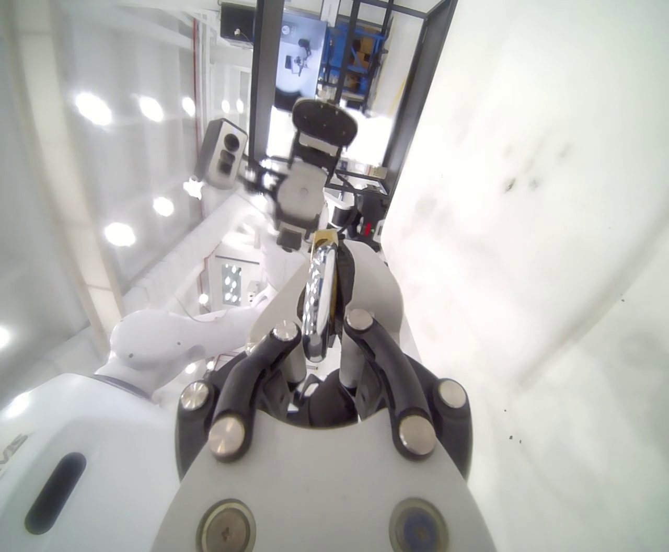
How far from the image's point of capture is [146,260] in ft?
13.266

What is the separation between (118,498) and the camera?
0.210 m

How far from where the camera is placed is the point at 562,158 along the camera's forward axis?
0.520ft

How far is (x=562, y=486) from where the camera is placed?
0.123 metres

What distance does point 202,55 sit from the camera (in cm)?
383.8

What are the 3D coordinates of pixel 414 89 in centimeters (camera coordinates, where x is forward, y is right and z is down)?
(107.5, 35.6, -76.6)

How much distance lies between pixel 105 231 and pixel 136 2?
285.8 centimetres

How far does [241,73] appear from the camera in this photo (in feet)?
13.900

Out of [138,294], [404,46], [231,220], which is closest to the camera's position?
[404,46]

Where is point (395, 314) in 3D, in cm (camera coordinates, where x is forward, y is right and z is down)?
(9.9, 2.5, 2.0)

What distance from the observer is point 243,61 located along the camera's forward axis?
3928mm

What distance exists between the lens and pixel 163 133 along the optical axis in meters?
3.803

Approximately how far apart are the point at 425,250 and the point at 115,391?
0.438 metres

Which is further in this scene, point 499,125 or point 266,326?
point 499,125

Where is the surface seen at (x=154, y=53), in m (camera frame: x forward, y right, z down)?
(3.264, -2.504, -2.948)

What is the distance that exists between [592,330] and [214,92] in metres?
5.601

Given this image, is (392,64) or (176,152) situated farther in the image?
(176,152)

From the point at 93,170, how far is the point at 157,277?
1.868m

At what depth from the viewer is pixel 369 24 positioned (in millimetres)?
2789

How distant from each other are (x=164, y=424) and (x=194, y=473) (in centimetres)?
32.0

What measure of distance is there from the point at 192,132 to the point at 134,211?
1.767 metres

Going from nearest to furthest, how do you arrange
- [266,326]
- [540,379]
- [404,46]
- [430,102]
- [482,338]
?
[266,326] → [540,379] → [482,338] → [430,102] → [404,46]

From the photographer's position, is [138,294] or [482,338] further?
[138,294]
